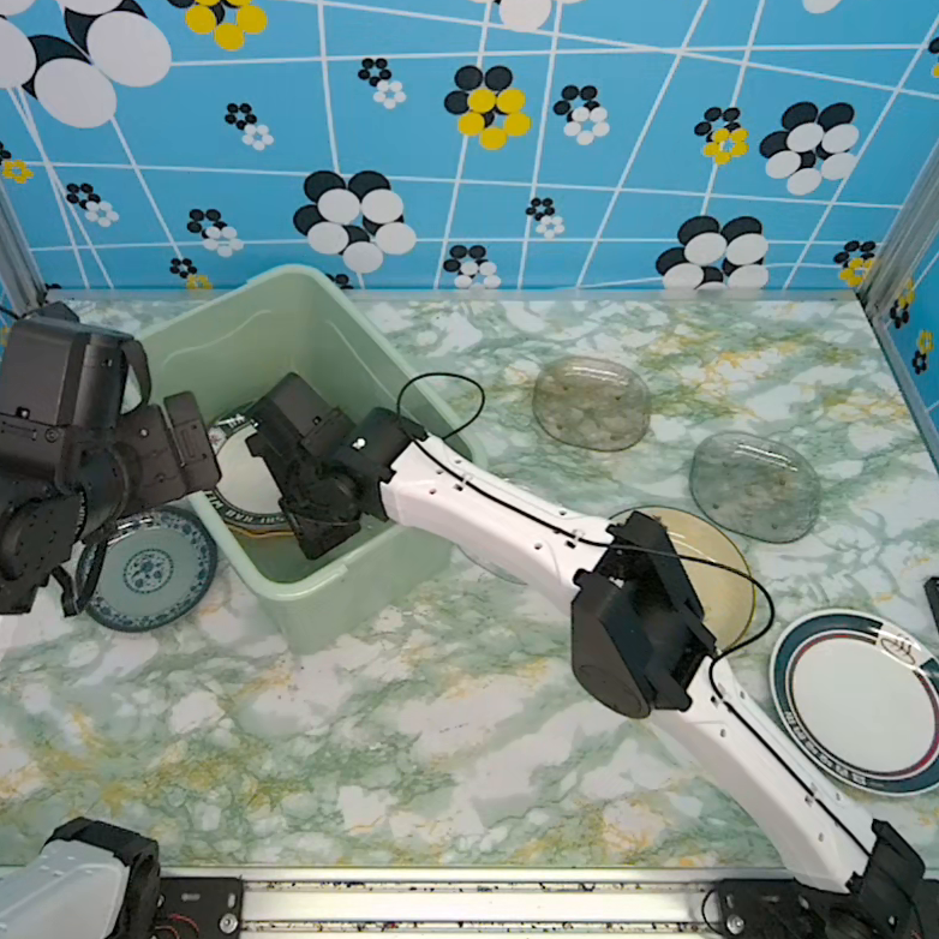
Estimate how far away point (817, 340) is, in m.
1.176
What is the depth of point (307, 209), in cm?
116.5
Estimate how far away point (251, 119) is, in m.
1.067
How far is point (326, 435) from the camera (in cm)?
76.1
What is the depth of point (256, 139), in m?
1.086
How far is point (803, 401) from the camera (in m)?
1.111
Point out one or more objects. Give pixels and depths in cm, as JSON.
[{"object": "white plate striped green rim", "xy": [845, 679], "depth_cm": 91.1}, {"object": "clear glass plate", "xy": [592, 402], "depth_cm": 111.4}, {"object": "clear glass plate", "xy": [755, 486], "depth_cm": 103.8}]
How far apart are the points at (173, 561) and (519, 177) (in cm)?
62.2
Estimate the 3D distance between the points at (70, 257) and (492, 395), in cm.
61.5
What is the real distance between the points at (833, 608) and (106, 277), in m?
1.007
